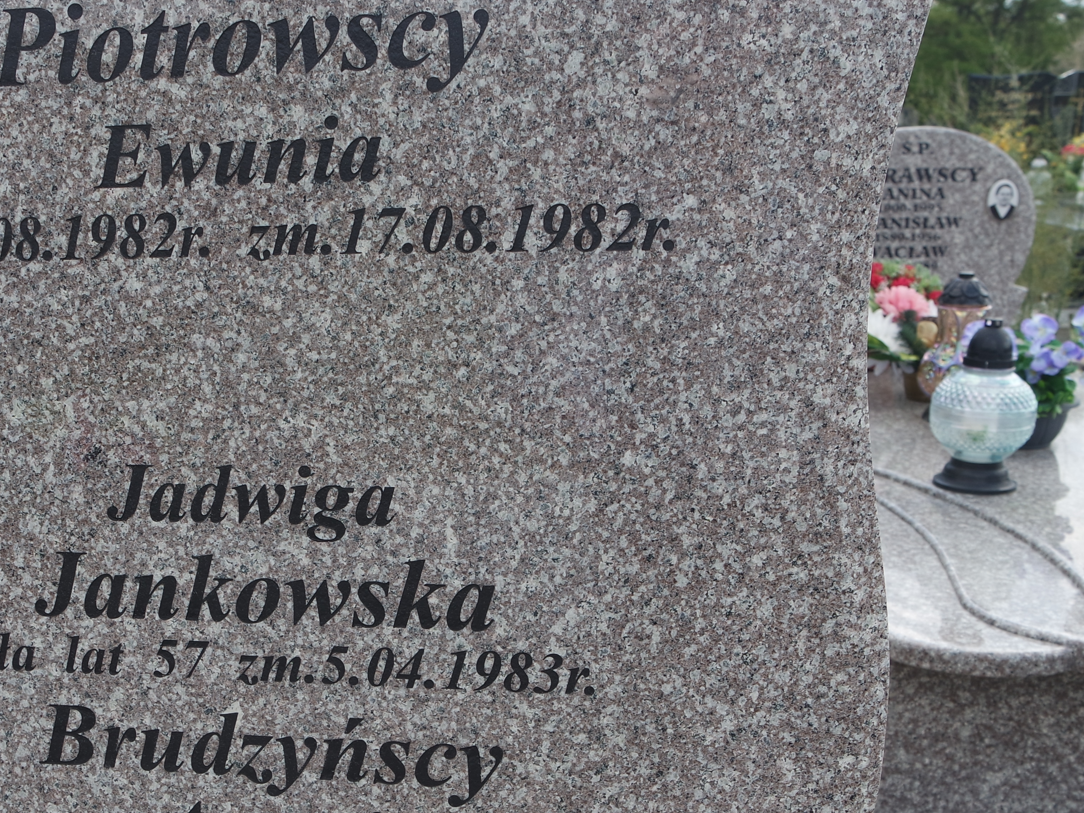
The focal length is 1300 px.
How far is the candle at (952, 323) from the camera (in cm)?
278.1
